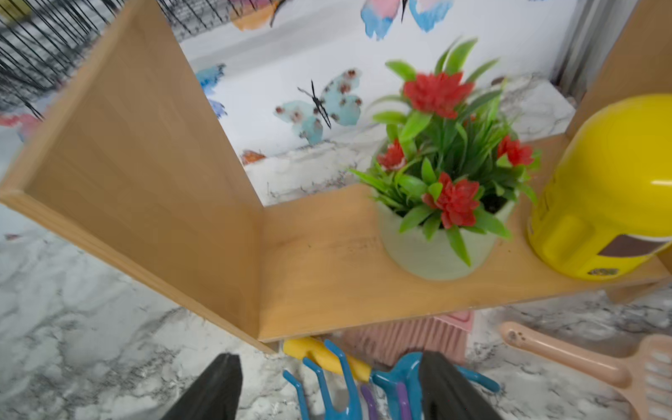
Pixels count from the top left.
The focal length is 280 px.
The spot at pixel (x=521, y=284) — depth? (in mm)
About 246 millimeters.
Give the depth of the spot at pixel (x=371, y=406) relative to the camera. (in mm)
About 282 millimeters.
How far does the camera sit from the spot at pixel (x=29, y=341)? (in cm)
About 41.7 centimeters.
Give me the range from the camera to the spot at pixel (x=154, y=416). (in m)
About 0.322 meters.
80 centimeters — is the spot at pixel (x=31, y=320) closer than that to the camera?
Yep.
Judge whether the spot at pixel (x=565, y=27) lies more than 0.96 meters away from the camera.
Nope.
